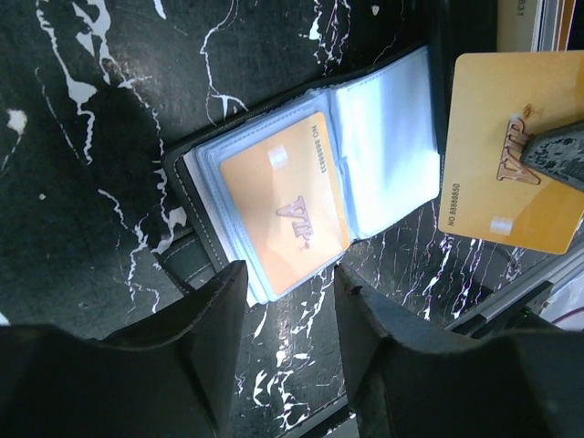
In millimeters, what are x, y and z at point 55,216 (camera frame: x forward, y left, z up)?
(128, 86, 2)

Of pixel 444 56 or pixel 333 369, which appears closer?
pixel 444 56

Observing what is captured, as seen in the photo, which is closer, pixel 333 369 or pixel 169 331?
pixel 169 331

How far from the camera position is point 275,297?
193 mm

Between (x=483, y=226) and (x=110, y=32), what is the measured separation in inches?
6.60

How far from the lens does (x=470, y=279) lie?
36.6 cm

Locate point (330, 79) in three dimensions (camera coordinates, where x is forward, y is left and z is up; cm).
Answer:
(16.3, -1.7, 6.6)

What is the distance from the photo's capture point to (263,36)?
0.14 m

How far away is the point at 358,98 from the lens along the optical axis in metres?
0.16

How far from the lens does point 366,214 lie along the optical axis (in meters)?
0.20

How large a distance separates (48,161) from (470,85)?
15.4 centimetres

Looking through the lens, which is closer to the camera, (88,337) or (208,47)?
(208,47)

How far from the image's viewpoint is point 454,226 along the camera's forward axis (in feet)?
0.56

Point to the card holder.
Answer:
(383, 137)

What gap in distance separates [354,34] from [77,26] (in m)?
0.12

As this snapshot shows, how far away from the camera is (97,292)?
148 mm

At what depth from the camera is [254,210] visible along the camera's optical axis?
0.16 meters

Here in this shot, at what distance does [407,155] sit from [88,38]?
0.15 m
